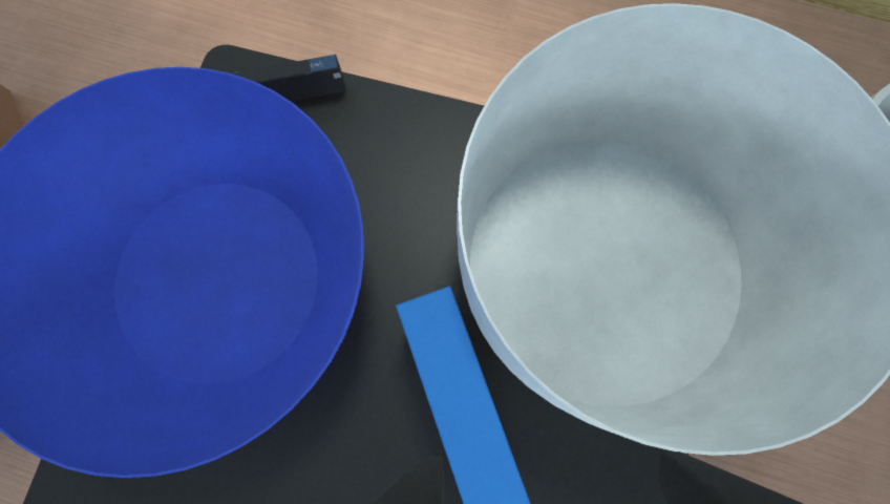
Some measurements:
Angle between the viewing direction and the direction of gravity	13°
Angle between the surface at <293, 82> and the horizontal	89°
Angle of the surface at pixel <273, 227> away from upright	90°
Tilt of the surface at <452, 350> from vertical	90°
